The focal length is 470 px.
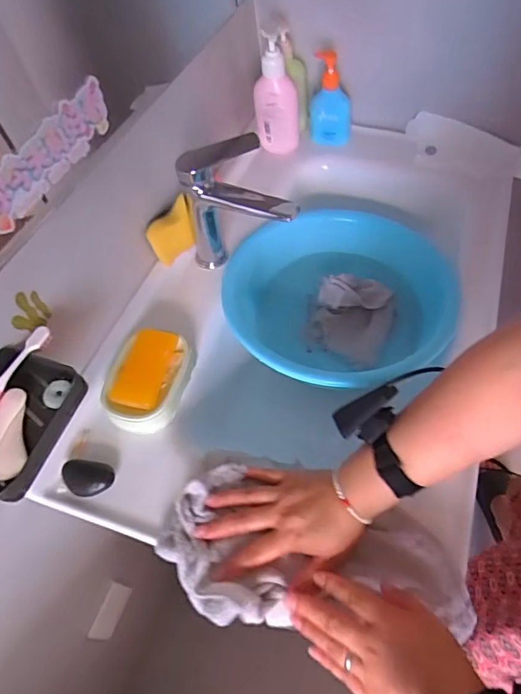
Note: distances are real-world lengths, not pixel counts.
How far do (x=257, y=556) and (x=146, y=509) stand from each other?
5.67 inches

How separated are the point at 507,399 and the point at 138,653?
95.2cm

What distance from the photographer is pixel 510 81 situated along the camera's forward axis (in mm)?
1055

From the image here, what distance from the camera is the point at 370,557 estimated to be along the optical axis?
515mm

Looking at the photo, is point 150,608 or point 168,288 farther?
point 150,608

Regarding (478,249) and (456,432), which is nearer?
(456,432)

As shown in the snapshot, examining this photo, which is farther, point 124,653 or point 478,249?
point 124,653

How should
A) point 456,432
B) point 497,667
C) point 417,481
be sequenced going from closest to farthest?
point 456,432, point 417,481, point 497,667

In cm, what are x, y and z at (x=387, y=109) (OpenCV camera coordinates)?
(33.1, -62.2, 116.1)

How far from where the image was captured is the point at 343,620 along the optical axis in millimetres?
449

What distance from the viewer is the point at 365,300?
2.615ft

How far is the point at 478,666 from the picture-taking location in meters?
0.559

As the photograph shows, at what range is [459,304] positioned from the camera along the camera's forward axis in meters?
0.737

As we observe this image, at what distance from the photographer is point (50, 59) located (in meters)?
1.184

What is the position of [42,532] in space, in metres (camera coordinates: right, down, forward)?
(-0.372, 0.316, 0.892)

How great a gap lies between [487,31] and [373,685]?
115.8cm

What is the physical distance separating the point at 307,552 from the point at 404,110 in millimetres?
1099

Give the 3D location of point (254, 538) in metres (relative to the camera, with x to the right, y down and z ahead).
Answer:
(-0.004, 0.205, 0.536)

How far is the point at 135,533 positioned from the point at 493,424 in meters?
0.407

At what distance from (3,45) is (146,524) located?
3.872 ft

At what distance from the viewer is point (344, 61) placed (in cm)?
101.6

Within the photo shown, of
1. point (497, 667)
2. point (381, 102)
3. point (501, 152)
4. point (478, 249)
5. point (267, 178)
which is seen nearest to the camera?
point (497, 667)

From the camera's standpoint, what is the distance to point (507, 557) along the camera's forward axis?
570 millimetres
